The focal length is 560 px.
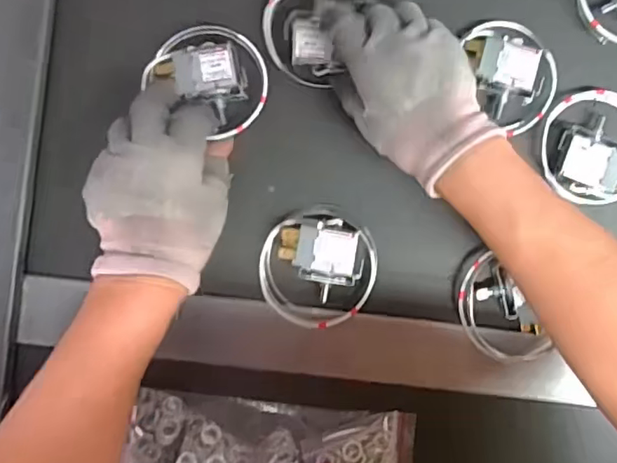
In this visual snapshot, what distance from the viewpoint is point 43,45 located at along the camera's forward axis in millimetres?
424

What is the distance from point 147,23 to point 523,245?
398mm

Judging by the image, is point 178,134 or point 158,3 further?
point 158,3

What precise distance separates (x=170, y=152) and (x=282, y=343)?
0.167 m

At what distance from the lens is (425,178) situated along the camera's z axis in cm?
33.0

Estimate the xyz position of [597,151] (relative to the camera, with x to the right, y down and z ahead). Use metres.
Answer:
(0.210, -0.058, 0.375)

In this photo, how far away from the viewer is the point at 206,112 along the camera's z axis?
393 millimetres

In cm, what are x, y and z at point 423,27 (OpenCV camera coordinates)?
(7.5, -13.3, 34.5)

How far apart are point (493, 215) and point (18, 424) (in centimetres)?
27.0

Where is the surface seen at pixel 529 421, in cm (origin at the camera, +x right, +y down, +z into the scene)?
(17.4, 14.7, 42.8)

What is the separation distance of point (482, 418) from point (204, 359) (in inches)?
8.68

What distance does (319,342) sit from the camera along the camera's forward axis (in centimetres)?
43.5

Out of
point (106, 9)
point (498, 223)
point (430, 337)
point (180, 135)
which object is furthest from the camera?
point (106, 9)

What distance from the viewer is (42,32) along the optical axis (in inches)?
16.71

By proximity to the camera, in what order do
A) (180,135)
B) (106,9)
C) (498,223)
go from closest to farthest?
(498,223)
(180,135)
(106,9)

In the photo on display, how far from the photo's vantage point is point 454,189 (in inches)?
12.68

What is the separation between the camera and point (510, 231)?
0.984ft

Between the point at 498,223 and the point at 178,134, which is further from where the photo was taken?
the point at 178,134

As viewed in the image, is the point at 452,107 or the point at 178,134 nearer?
the point at 452,107

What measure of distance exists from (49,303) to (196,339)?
0.375 ft

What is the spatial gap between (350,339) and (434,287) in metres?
0.086

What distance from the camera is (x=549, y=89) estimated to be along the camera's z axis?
38.0cm

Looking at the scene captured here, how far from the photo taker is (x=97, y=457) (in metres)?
0.325
